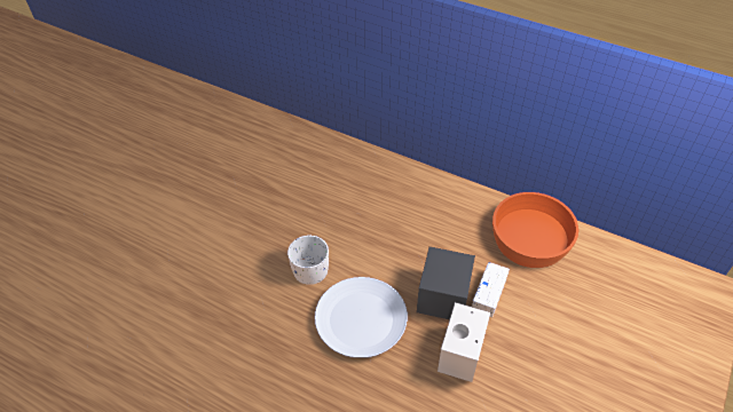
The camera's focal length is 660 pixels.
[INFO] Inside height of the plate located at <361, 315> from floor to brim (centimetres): 1.2 cm
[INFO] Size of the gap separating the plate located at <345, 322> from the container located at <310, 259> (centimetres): 2.6 cm
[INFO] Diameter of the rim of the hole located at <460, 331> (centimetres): 2.5 cm
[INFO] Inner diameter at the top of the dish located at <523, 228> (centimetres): 13.5 cm
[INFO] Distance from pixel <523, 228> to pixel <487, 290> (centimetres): 16.6 cm
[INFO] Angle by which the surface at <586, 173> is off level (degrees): 90 degrees
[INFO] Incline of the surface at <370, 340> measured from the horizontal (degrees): 2 degrees
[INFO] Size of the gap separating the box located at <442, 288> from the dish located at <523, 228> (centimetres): 7.3 cm
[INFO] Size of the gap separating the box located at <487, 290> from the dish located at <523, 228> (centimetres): 2.9 cm
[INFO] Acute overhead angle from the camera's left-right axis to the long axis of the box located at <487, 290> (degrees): 66 degrees
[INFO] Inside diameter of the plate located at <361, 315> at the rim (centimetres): 14.3 cm
